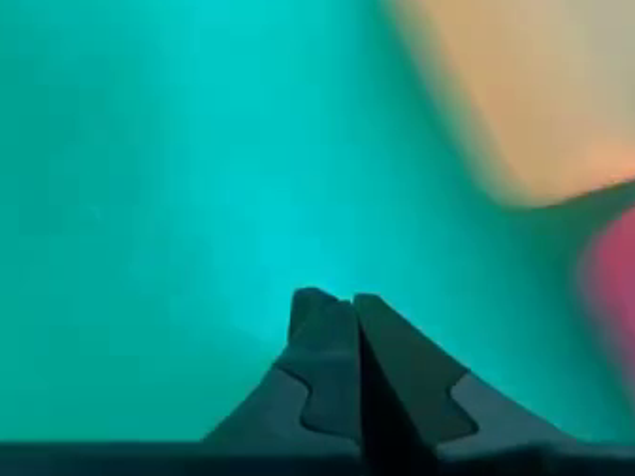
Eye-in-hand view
[request] What's the camera depth reading for the point at (x=347, y=47) (mm)?
[reply] 241 millimeters
[request] What's the camera depth reading for the point at (x=179, y=253) (mm)?
[reply] 206 millimeters
[request] What's the camera depth reading for the point at (x=341, y=407) (mm)?
[reply] 65 millimeters
[request] What's the camera depth reading for the point at (x=530, y=422) (mm)?
[reply] 66 millimeters
